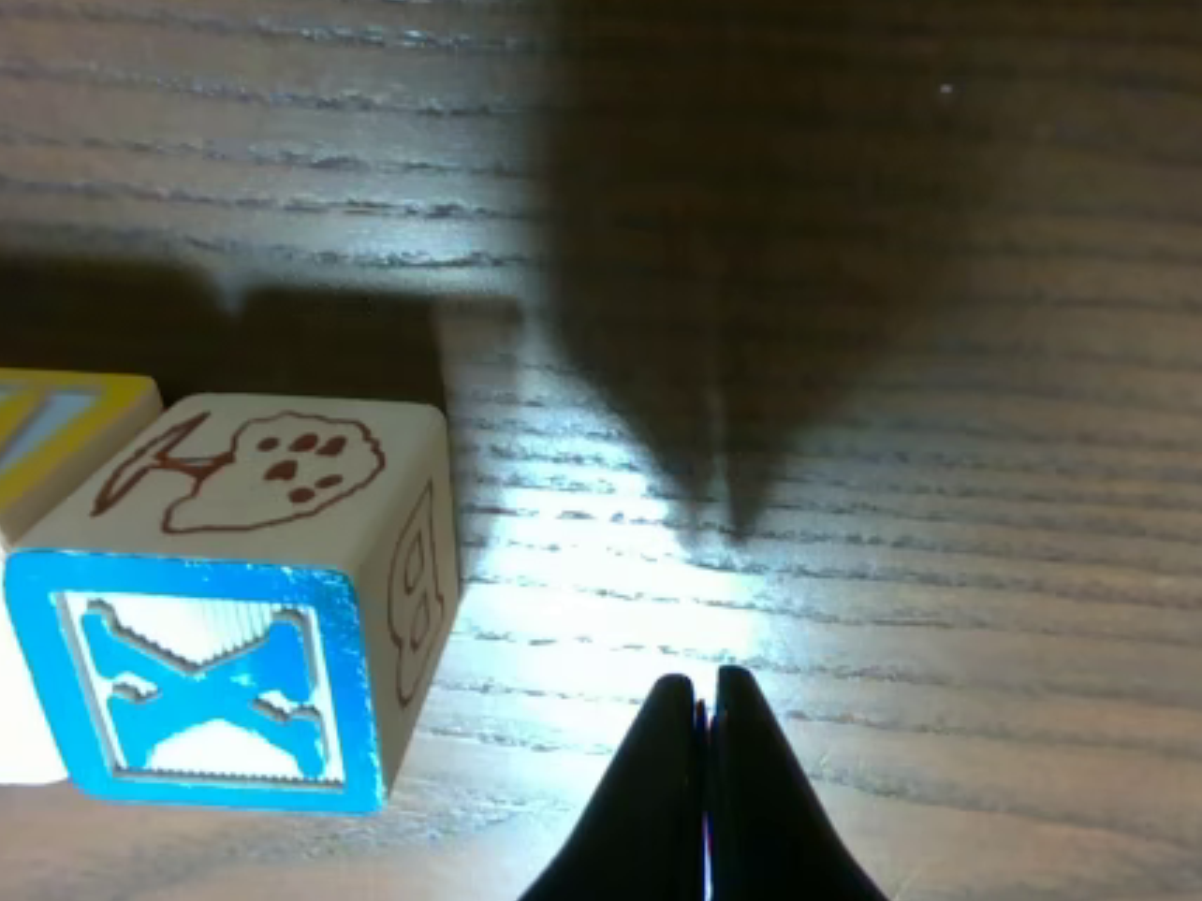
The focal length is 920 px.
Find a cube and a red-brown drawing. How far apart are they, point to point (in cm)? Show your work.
Cube: at (231, 585), depth ≈ 7.5 cm
Red-brown drawing: at (299, 458), depth ≈ 8.8 cm
Gap across the image ≈ 1.0 cm
Depth gap = 8.8 − 7.5 = 1.3 cm
Distance = √(gap across the image² + depth gap²) = √(1.0² + 1.3²) = 1.6 cm
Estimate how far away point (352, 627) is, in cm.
7.6
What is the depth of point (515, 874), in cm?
13.5
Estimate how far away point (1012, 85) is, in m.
0.085
